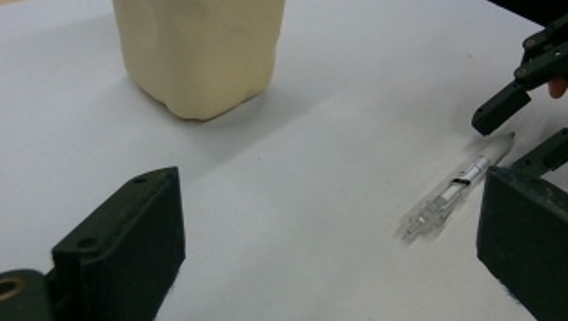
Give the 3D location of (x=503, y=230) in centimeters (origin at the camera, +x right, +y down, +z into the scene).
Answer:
(4.9, 1.6, 8.7)

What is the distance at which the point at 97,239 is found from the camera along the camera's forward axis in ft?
0.23

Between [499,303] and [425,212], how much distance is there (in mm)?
63

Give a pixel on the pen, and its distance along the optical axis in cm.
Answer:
[450, 196], 24.7 cm

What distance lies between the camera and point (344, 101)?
1.004ft

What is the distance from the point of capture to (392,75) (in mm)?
341

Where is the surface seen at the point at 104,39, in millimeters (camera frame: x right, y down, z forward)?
(-141, -95, 316)

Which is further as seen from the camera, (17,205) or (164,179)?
(17,205)

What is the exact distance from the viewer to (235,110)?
28.1cm

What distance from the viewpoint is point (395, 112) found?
307 millimetres

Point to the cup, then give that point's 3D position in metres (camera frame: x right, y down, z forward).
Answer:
(195, 24), at (-0.045, -0.069, 0.204)

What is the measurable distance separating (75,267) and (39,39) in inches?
11.85

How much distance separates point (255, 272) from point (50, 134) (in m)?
0.15

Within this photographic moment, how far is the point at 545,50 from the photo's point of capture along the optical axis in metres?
0.26

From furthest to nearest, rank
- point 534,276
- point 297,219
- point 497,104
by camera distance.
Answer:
point 497,104 > point 297,219 > point 534,276

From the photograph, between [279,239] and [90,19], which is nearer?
[279,239]

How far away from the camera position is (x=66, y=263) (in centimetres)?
6.6

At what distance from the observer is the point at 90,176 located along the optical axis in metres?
0.23

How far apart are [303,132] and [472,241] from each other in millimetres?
128
